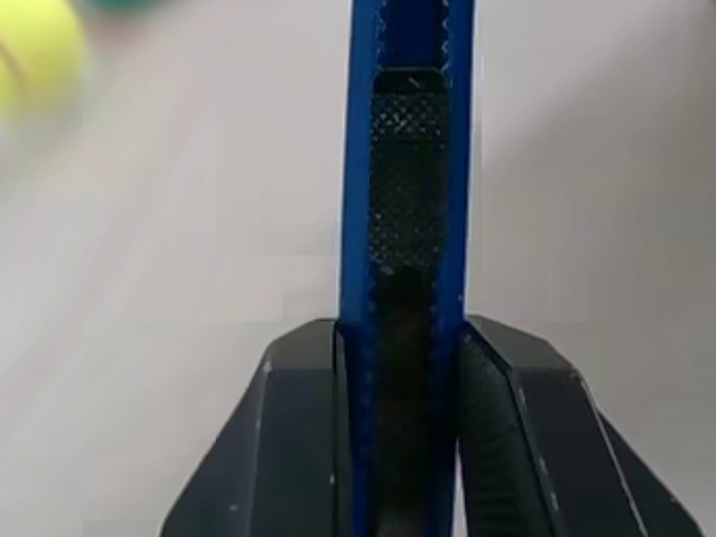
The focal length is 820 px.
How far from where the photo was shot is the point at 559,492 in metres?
0.064

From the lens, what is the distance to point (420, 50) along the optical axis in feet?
0.306

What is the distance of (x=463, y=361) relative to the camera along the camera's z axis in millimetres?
88

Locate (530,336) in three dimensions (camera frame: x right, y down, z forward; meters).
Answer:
(0.019, 0.007, 0.088)

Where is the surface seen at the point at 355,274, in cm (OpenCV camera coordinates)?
(0.0, 0.1, 9.1)

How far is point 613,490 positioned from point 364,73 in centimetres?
5.3

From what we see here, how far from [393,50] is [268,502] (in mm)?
54

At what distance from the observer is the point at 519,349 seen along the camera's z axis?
0.084 m

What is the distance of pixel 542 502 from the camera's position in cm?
6.4

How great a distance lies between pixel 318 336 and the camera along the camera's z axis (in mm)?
88

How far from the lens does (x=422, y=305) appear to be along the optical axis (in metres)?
0.091

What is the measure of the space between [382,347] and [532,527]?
0.104ft

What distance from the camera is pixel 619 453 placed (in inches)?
2.67

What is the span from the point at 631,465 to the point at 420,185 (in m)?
0.039

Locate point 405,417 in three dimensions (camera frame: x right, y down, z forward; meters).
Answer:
(0.005, 0.017, 0.091)

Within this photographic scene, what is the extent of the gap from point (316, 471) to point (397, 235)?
33 millimetres

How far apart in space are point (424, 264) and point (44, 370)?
24.2 cm

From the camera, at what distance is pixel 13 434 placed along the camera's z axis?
283mm
